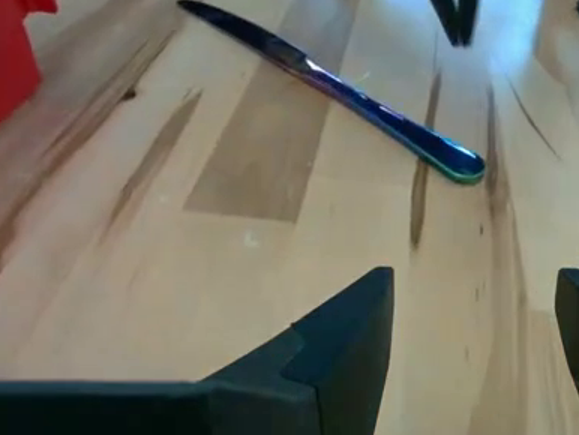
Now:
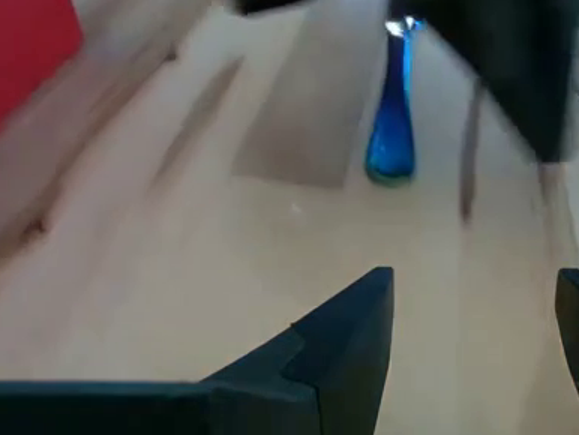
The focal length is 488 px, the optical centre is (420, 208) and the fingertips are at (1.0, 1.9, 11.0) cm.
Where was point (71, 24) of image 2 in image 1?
[28, 69]
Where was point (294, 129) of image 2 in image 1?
[251, 163]
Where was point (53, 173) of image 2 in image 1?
[7, 213]
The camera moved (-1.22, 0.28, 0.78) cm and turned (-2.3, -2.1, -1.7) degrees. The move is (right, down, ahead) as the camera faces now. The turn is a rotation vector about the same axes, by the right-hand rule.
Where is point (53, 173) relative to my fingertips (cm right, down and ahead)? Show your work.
Match in image 1: (7, 213)
Lens distortion: small, but the point shifts too little to triangulate reliably
Depth ≈ 16.8 cm
Right of the camera ≈ -12.8 cm
Down from the camera ≈ -1.2 cm
Offset = (right, down, depth) − fingertips = (-12.8, -1.2, 16.8) − (1.0, 1.9, 11.0) = (-13.8, -3.1, 5.8) cm
Would the fingertips close on that exact spot? no
